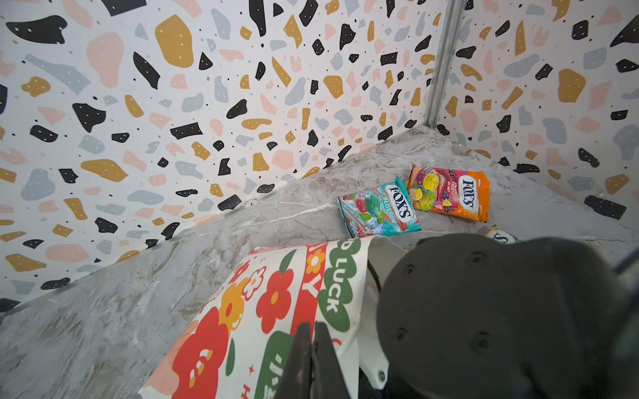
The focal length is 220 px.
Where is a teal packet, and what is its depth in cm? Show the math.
Location: (376, 211)
Edge pixels: (346, 225), (411, 202)
Apparent size = sqrt((411 - 346)^2 + (225 - 202)^2) = 69 px
Physical size: about 14.4 cm
Distance from the camera = focal length * physical size / apparent size = 220 * 14.4 / 69 = 45.9 cm
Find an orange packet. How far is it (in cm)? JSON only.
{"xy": [449, 192], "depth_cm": 46.6}
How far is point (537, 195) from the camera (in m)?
0.470
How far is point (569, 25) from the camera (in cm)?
41.5
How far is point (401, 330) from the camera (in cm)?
8.9
